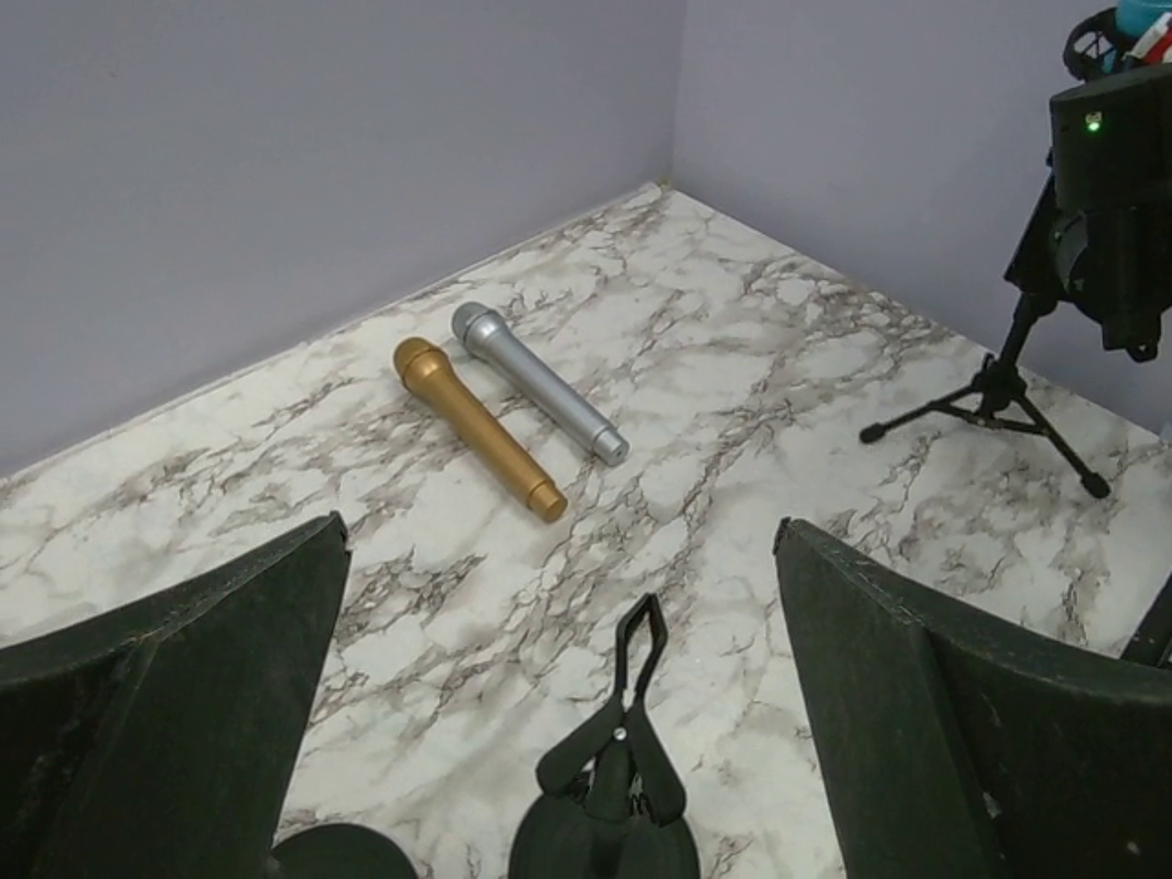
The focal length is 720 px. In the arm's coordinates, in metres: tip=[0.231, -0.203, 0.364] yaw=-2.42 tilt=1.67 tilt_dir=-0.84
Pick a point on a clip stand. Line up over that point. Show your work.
Clip stand: pixel (605, 841)
Spot straight below the gripper: (566, 775)
Offset right in the image ≈ 0.019 m
Offset up in the image ≈ 0.038 m (measured parallel to the ground, though from here the point appears below the landing spot)
Image right, in the arm's axes = (cos(yaw), sin(yaw)) = (cos(-2.42), sin(-2.42)) = (-0.751, -0.661)
Image up, in the arm's axes = (-sin(yaw), cos(yaw)) = (0.661, -0.751)
Move = offset right × image right + offset up × image up = 0.019 × (-0.751, -0.661) + 0.038 × (0.661, -0.751) = (0.011, -0.041) m
Goal = tip + move = (0.231, -0.203) + (0.011, -0.041) = (0.242, -0.244) m
Distance to move = √(0.011² + (-0.041)²) = 0.042 m
Lined up before the move (within 0.02 m)? 0.042 ≥ 0.02, so no
